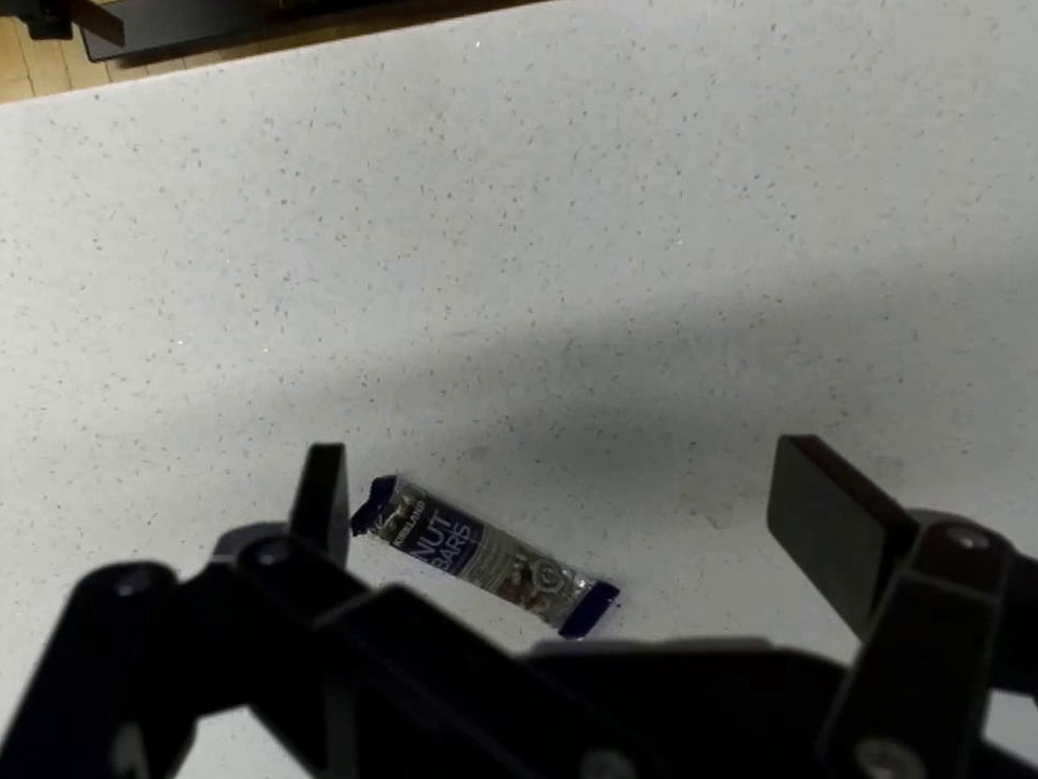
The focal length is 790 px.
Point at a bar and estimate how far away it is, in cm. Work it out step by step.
Location: (484, 557)
Edges: (367, 500), (603, 614)
Size in the image = √((603 - 367)² + (614 - 500)²) = 262 px
Physical size ≈ 15.9 cm
Distance from the camera = focal length × physical size / size in the image = 790 × 15.9 / 262 = 47.9 cm
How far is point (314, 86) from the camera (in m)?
0.400
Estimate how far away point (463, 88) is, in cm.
40.3
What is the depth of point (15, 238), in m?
0.414
